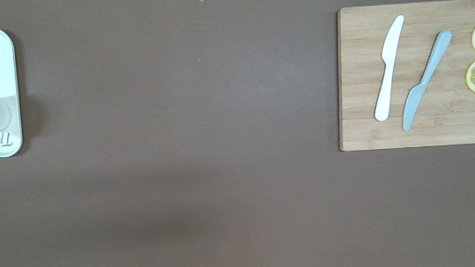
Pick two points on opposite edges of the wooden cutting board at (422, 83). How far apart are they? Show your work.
True size ~ 24.2 cm
Edges: (418, 2), (426, 146)
Apparent size = sqrt((426 - 418)**2 + (146 - 2)**2) = 144 px
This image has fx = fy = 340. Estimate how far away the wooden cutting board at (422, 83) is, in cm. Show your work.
Distance = focal length * true size / apparent size = 340 * 24.2 / 144 = 57.1 cm
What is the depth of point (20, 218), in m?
0.629
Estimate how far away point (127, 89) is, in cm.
59.5
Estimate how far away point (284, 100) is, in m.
0.597
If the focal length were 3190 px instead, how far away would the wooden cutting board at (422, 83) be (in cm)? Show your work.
Distance = focal length * true size / apparent size = 3190 * 24.2 / 144 = 536.1 cm
